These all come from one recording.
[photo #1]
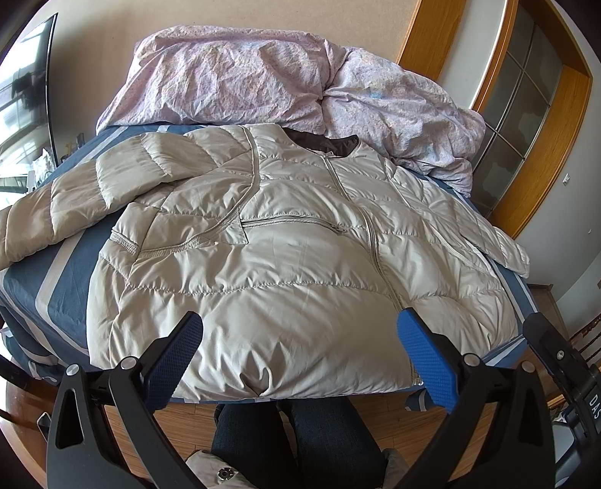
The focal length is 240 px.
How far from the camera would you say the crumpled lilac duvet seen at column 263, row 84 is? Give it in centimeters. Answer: 46.0 cm.
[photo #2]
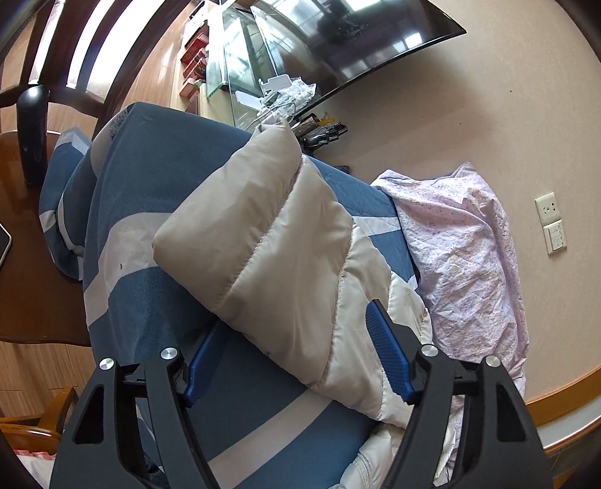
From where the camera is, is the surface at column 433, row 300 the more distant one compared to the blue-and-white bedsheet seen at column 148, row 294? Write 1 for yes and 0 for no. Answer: 1
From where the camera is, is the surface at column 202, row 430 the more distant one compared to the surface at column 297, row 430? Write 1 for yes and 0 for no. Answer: 0
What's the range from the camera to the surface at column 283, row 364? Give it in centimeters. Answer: 11.9 cm.
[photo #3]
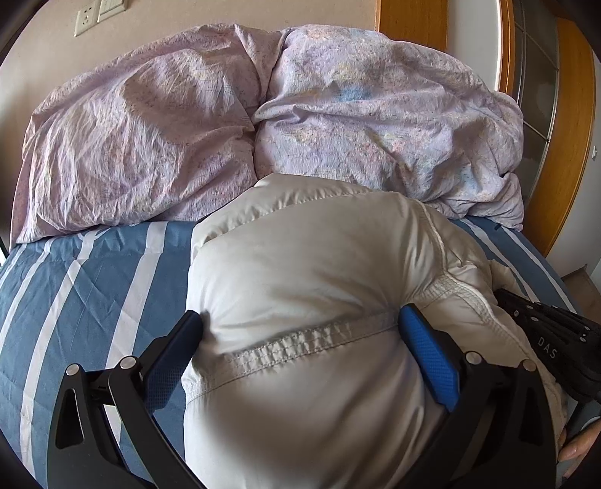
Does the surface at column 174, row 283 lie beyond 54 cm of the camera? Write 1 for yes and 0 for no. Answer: 0
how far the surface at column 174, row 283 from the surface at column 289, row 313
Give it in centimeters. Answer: 18.2 cm.
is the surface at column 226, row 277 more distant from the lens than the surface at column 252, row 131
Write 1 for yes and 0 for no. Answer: 0
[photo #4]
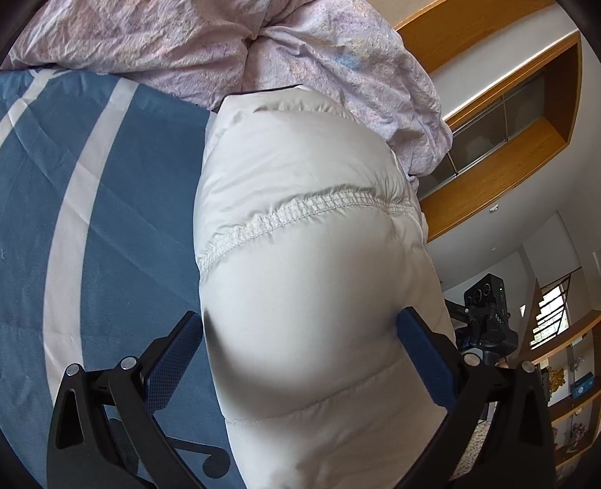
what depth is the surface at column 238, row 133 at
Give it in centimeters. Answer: 13.2 cm.
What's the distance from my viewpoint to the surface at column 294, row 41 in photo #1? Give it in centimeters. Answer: 45.5 cm.
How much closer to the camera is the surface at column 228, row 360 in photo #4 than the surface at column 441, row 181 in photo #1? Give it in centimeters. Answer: 59.9 cm.
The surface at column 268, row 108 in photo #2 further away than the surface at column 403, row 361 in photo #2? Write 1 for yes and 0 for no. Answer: 1
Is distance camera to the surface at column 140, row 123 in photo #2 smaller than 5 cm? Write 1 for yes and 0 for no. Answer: 0
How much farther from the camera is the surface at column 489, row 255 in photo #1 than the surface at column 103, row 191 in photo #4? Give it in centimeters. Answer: 28.8 cm.
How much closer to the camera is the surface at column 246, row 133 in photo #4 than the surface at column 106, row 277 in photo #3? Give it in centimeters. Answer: 8.1 cm.
